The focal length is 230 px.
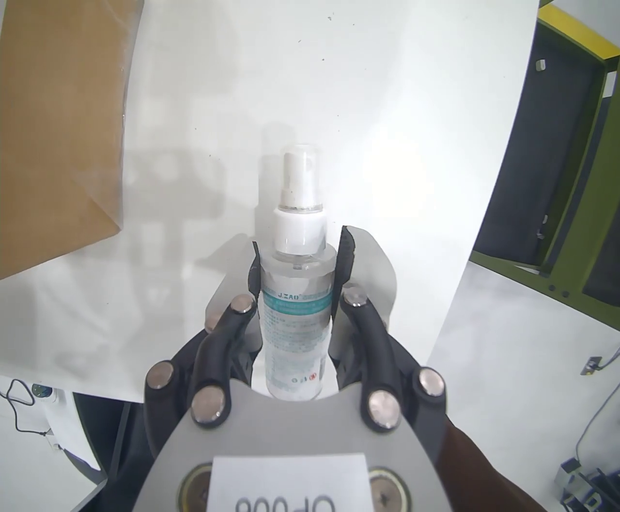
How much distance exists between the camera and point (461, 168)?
0.458 feet

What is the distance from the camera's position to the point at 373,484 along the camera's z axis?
45 millimetres

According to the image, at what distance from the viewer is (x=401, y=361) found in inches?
2.89

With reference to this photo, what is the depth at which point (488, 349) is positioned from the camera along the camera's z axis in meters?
1.00

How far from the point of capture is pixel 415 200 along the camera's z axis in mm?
144

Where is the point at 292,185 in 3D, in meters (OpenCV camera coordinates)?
(-0.004, -0.026, 0.099)

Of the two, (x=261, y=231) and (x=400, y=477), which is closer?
(x=400, y=477)

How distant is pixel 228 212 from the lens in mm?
140

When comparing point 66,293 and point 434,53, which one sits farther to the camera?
point 66,293

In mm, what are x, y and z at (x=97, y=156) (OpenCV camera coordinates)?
(-101, -45, 109)

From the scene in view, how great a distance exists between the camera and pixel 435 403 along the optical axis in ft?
0.20

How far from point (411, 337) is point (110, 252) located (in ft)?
0.72

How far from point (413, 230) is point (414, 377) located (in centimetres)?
10.4

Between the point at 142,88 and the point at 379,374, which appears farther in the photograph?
the point at 142,88

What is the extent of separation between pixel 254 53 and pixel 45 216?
0.12 metres

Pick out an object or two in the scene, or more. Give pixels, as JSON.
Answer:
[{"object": "clear spray bottle", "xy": [295, 311]}]

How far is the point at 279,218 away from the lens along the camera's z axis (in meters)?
0.10

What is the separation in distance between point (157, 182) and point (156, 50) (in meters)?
0.07
